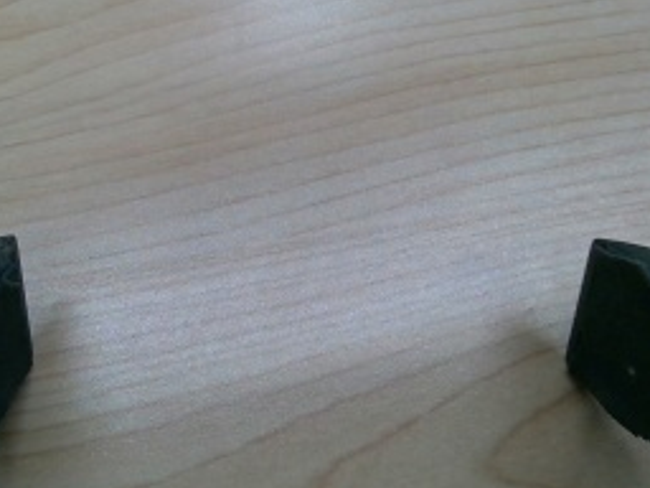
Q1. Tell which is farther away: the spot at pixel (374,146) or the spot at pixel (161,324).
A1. spot at pixel (374,146)

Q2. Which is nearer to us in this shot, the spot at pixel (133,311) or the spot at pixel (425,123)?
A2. spot at pixel (133,311)

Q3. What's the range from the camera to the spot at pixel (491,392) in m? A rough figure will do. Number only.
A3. 0.10

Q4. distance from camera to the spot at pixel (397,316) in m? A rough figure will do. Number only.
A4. 0.10

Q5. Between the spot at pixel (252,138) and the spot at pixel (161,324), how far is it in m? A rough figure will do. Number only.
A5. 0.04

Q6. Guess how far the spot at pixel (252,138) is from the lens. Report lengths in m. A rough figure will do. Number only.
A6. 0.11

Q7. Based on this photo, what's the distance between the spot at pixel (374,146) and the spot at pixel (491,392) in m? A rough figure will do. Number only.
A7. 0.05

